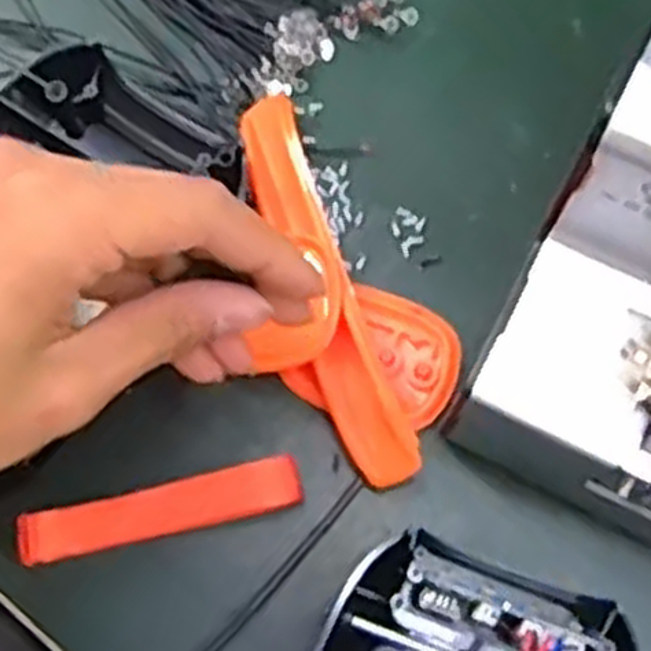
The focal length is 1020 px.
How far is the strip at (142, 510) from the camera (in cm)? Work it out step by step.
Edges: (15, 544), (299, 477)
Physical span ≈ 10.1 cm
Span in the image = √((299 - 15)² + (544 - 477)²) = 292 px
Distance = focal length × physical span / span in the image = 1020 × 10.1 / 292 = 35.3 cm
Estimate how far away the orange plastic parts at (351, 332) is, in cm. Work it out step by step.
Edges: (238, 122), (443, 412)
Physical span ≈ 12.7 cm
Span in the image = √((443 - 238)² + (412 - 122)²) = 355 px
Distance = focal length × physical span / span in the image = 1020 × 12.7 / 355 = 36.5 cm
